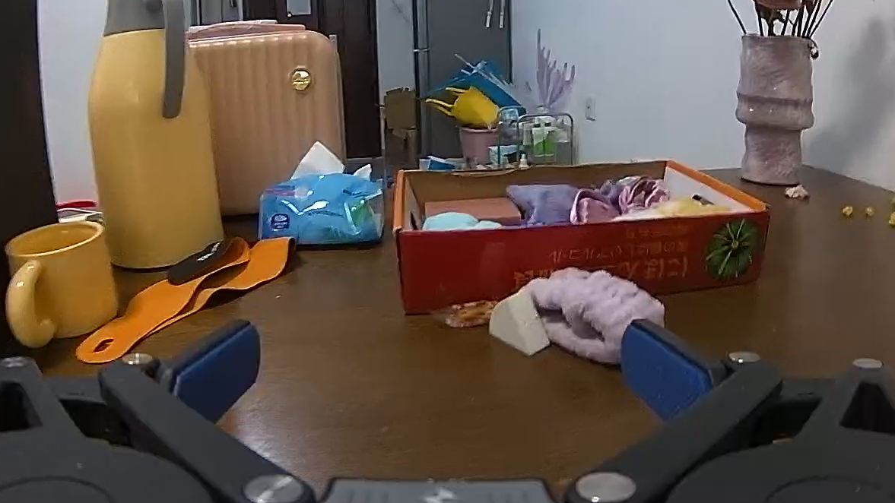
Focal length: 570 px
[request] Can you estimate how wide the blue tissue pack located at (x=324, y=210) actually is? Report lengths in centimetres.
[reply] 7.9 cm
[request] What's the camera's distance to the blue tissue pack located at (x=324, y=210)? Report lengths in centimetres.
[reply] 58.4 cm
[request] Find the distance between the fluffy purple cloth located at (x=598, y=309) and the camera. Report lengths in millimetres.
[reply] 342 mm
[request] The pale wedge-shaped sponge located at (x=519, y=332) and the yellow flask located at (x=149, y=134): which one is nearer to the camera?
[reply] the pale wedge-shaped sponge
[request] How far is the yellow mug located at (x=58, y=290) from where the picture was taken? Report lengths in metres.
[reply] 0.366 m
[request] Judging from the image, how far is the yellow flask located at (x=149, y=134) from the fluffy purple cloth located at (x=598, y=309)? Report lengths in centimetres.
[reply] 43.5 cm
